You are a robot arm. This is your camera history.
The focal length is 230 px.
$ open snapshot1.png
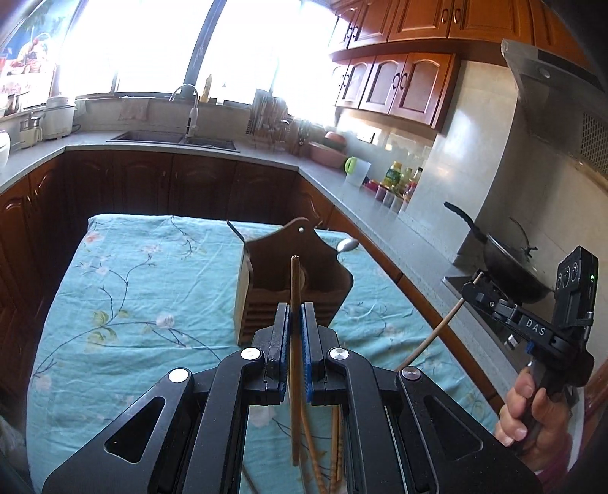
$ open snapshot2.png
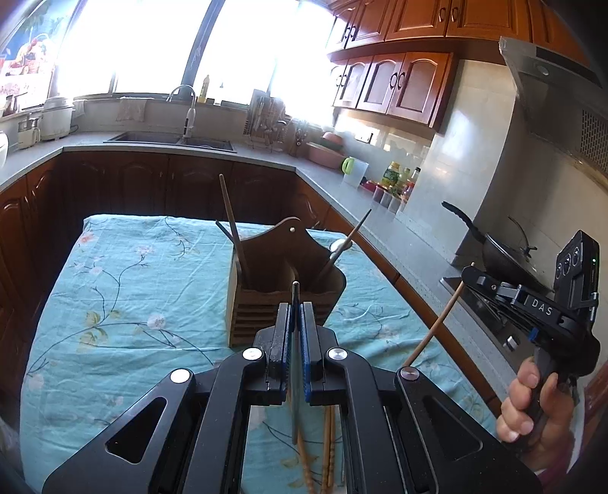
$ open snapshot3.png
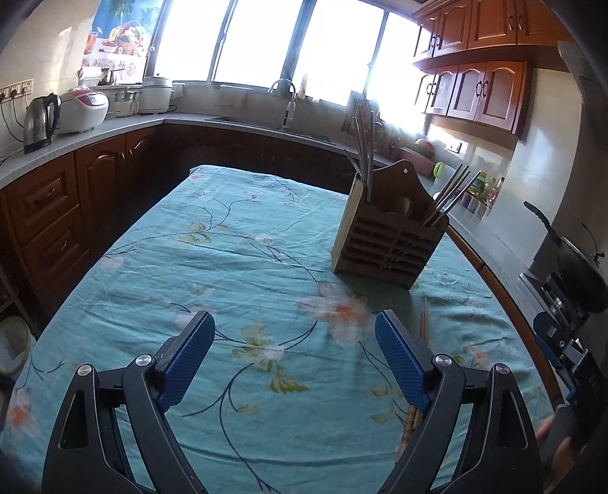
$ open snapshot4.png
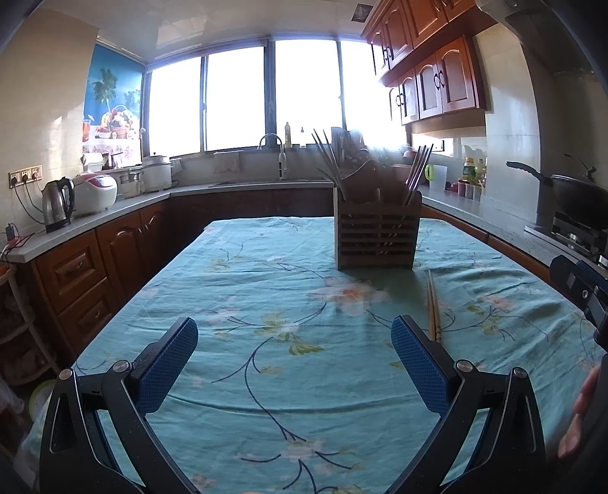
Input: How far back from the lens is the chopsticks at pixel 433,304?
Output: Approximately 10.8 inches.
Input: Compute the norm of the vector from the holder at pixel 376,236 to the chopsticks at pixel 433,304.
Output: Estimated: 5.8 inches.
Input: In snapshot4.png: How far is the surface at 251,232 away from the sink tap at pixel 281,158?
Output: About 45.6 inches apart.
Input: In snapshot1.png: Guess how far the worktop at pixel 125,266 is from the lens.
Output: I'd say 14.5 inches.
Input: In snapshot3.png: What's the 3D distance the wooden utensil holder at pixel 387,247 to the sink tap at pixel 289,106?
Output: Around 54.5 inches.
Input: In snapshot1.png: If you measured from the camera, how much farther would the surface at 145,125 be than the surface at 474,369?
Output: It's 30.1 inches deeper.
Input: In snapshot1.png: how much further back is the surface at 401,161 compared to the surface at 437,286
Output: Roughly 26.4 inches farther from the camera.
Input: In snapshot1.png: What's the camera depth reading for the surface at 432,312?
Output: I'd estimate 20.3 inches.
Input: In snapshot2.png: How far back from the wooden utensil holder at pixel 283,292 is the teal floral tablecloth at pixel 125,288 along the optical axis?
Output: About 1.8 inches further away.
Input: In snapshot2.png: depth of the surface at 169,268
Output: About 16.0 inches from the camera.
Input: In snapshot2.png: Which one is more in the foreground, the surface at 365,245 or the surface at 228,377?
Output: The surface at 228,377 sits closer.
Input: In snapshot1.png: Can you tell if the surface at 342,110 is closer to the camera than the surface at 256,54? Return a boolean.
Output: False
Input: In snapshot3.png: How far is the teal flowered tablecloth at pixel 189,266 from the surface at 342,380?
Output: I'd say 8.9 inches.
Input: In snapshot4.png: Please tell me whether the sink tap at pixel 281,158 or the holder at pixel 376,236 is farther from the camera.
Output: The sink tap is further away.
